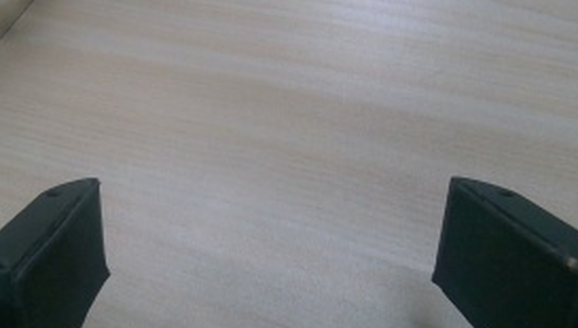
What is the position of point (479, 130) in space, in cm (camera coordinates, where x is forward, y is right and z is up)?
(14.8, 5.7, 1.0)

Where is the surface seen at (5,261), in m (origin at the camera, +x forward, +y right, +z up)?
(0.059, -0.039, -0.014)

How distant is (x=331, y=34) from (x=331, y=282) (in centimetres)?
9.1

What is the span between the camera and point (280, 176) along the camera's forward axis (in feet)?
0.461

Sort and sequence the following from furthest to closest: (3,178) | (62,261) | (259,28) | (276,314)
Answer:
(259,28)
(3,178)
(276,314)
(62,261)

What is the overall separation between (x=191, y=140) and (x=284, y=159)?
0.031 metres

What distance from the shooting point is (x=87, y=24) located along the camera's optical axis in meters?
0.182

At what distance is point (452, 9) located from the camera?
0.174 metres

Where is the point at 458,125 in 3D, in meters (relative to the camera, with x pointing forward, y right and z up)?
(0.149, 0.051, 0.012)

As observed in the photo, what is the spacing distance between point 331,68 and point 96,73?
0.285ft

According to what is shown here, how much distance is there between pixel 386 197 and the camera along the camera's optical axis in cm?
13.6

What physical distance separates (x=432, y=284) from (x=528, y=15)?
105 millimetres

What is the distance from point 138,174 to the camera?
143 mm

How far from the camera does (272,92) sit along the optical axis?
158 mm

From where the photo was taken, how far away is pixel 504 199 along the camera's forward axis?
0.283ft

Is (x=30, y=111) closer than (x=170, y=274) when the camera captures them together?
No

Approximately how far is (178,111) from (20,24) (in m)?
0.092

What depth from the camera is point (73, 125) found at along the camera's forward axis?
154mm

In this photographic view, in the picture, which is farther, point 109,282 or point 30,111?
point 30,111

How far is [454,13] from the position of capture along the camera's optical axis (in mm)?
173

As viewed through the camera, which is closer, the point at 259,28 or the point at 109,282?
the point at 109,282

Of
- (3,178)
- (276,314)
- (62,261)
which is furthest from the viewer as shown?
(3,178)
